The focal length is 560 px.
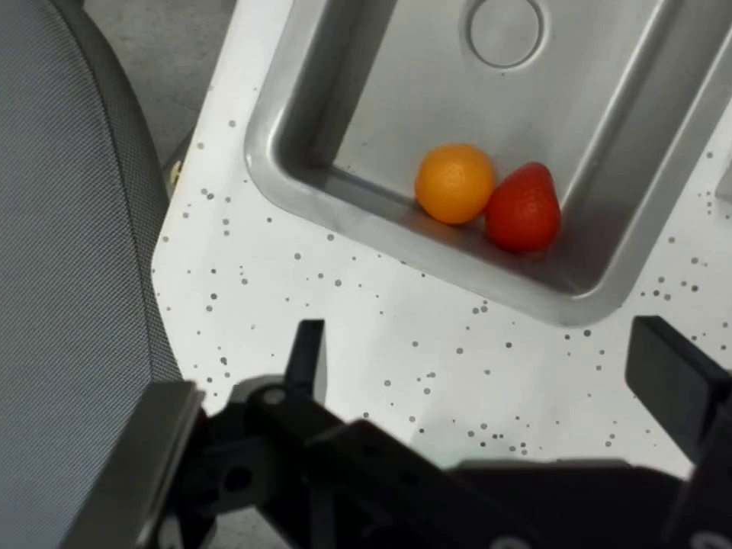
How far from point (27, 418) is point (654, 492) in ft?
1.358

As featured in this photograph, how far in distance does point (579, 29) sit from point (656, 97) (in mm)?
53

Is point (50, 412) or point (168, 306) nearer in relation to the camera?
point (168, 306)

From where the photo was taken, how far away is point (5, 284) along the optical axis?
0.367 meters

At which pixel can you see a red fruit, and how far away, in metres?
(523,207), 0.255 metres

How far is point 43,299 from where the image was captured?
1.216ft

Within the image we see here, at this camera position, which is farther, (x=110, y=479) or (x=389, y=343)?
(x=389, y=343)

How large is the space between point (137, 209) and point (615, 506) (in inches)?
14.02

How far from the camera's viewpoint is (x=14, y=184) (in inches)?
14.10

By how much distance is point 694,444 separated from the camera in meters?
0.127

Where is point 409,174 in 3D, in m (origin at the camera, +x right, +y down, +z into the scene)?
(0.023, -0.053, 0.297)

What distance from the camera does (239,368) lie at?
0.891ft

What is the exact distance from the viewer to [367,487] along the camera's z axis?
8.2cm

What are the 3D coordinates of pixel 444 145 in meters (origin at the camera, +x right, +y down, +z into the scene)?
(0.041, -0.067, 0.291)

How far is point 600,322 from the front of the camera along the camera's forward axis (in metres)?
0.248

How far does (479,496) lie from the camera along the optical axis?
0.077 metres

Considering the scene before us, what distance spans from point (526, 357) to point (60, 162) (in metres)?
0.305

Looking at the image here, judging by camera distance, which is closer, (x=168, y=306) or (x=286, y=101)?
(x=286, y=101)
